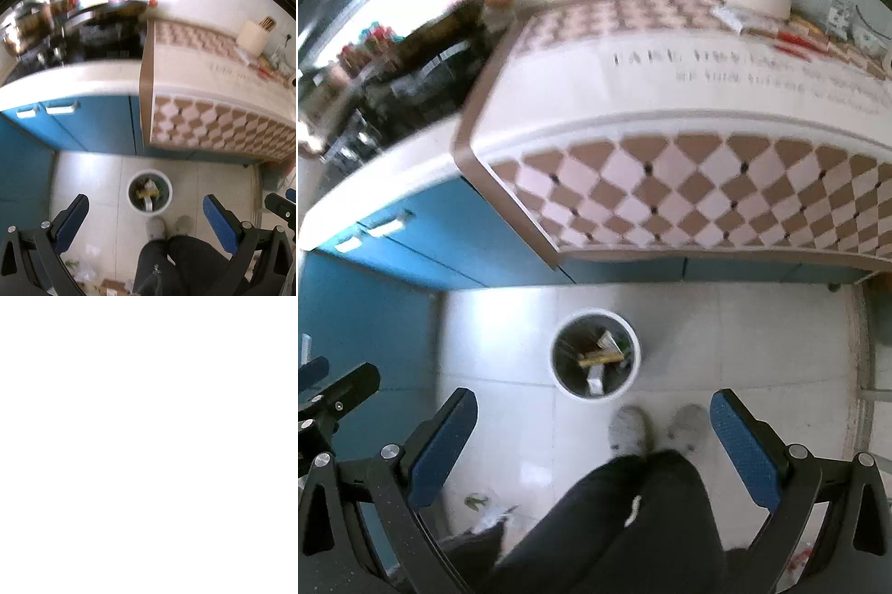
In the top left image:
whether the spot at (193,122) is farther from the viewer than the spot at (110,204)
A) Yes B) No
B) No
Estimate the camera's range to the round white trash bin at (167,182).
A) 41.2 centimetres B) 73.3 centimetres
B) 73.3 centimetres
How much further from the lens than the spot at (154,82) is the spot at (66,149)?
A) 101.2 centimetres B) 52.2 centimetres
B) 52.2 centimetres
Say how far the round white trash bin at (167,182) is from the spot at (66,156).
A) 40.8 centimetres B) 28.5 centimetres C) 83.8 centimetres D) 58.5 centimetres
C) 83.8 centimetres
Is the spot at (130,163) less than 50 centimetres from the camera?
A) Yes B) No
B) No
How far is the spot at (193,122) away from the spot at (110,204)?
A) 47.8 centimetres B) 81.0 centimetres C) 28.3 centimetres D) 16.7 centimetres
B) 81.0 centimetres
